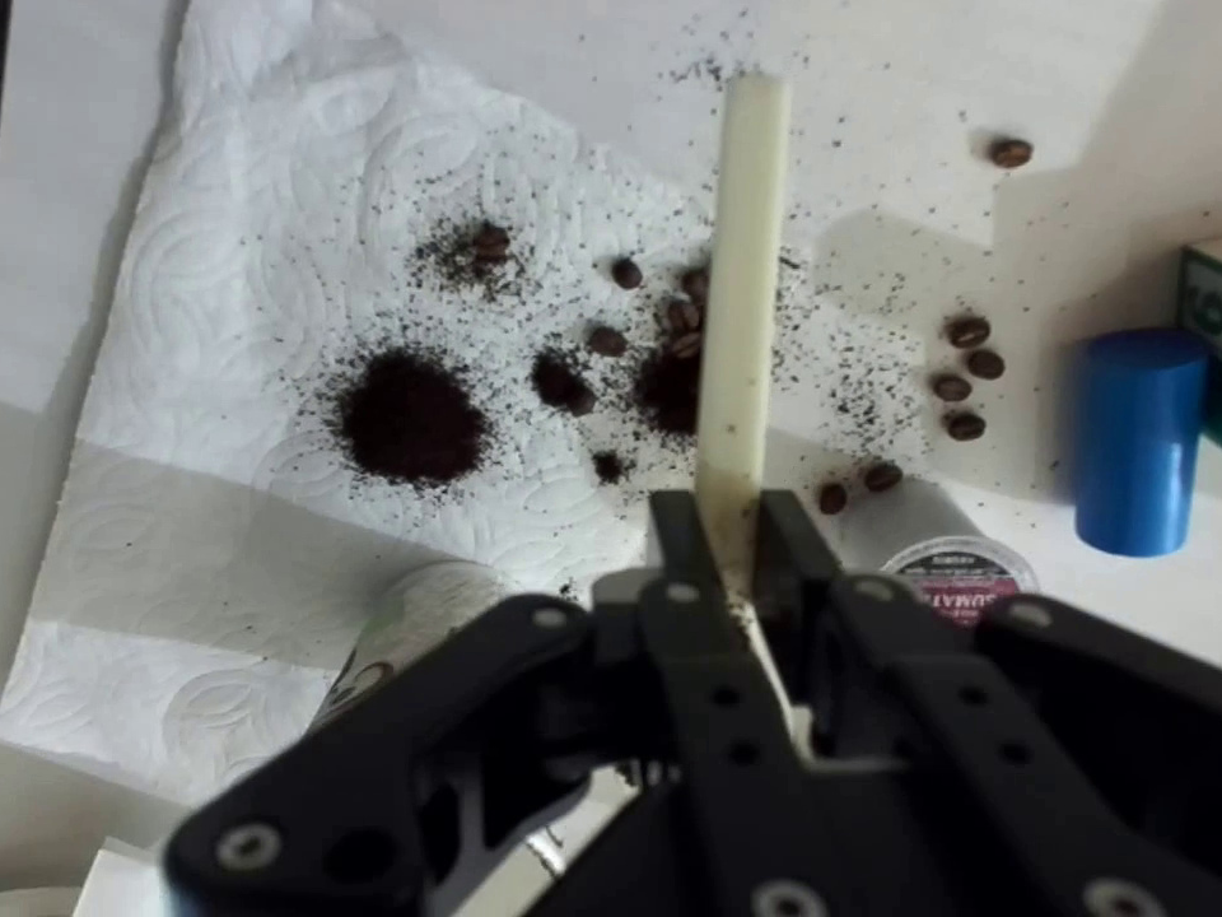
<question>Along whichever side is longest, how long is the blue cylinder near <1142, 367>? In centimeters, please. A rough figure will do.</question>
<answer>6 cm, roughly.</answer>
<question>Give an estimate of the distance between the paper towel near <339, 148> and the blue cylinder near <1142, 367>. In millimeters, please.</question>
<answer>Estimated: 223 mm.</answer>
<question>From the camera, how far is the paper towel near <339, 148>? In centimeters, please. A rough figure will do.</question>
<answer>Estimated at 25 cm.</answer>
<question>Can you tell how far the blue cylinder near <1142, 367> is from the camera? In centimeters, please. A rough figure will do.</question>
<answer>It's roughly 25 cm from the lens.</answer>
